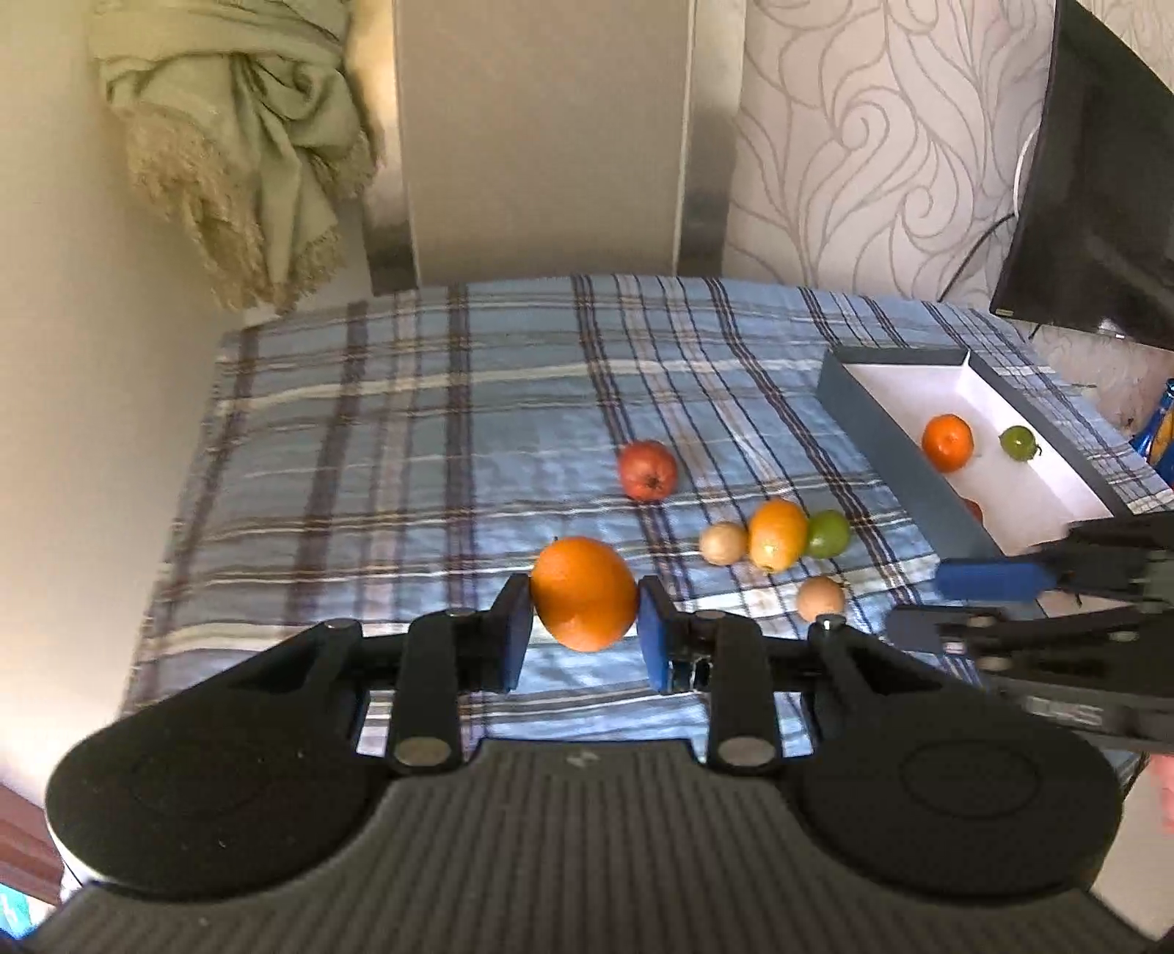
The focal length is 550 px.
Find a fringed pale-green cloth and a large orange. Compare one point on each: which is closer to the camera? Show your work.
Fringed pale-green cloth: pixel (243, 153), depth ≈ 30.2 cm
Large orange: pixel (584, 594), depth ≈ 13.8 cm
Depths: 13.8 < 30.2
Closer to the camera: large orange
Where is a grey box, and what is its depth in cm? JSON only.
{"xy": [881, 417], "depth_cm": 31.7}
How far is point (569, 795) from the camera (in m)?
0.052
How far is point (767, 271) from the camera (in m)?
0.656
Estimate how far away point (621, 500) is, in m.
0.313
